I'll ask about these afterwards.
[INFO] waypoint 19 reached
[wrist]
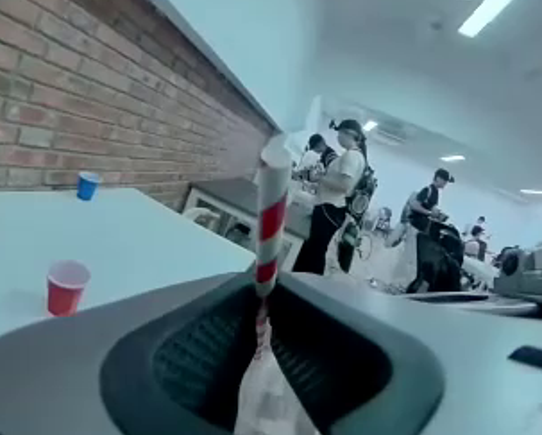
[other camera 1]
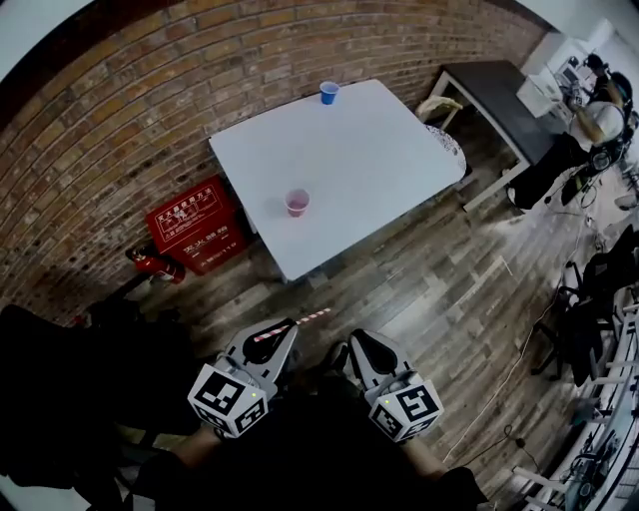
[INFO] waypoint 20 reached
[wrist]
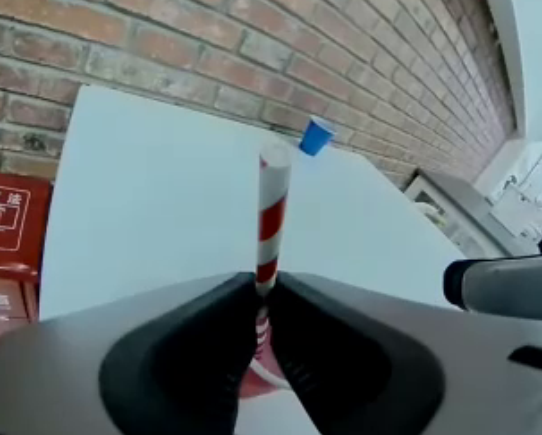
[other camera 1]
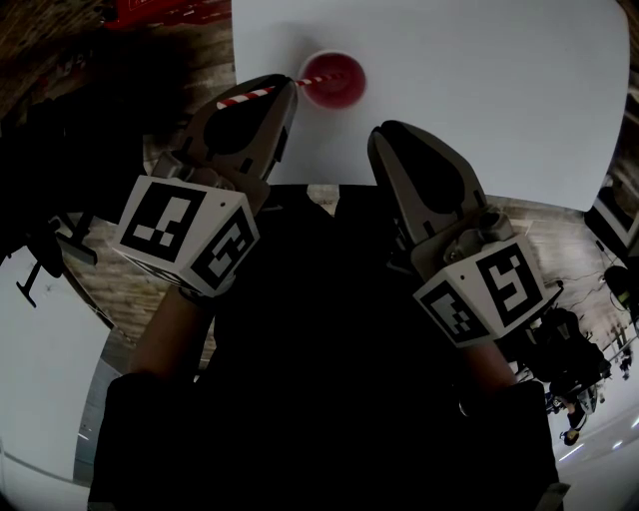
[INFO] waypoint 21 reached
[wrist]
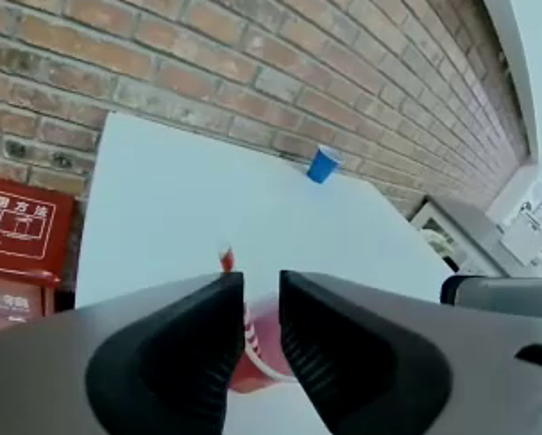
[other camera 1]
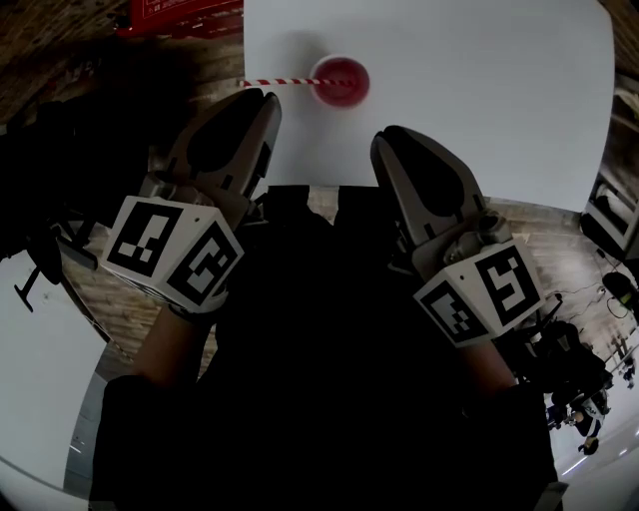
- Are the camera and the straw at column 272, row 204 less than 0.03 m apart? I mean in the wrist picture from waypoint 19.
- Nope.
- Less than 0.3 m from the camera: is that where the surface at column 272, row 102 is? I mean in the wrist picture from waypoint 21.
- Nope.
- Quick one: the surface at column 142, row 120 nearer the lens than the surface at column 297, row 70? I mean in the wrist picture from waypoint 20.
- Yep.
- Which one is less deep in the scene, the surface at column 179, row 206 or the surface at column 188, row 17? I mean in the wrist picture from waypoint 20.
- The surface at column 179, row 206.
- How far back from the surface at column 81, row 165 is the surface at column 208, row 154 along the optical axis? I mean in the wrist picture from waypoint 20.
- Approximately 0.15 m.
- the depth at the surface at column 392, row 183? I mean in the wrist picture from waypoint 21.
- Approximately 1.09 m.
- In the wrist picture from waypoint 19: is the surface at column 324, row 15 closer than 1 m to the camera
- Nope.
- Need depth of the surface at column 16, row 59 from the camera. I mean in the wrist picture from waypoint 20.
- Approximately 0.28 m.
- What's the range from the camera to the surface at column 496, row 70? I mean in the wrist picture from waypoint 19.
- Approximately 2.68 m.
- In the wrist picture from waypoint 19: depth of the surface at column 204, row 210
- Approximately 1.54 m.
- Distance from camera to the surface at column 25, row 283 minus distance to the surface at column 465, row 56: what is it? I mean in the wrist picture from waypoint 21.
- Approximately -0.33 m.
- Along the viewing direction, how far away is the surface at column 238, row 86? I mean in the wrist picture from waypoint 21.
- Approximately 0.51 m.
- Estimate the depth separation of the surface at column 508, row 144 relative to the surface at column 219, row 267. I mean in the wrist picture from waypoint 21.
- Approximately 1.23 m.
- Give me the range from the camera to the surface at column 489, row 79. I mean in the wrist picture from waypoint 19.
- Approximately 2.76 m.
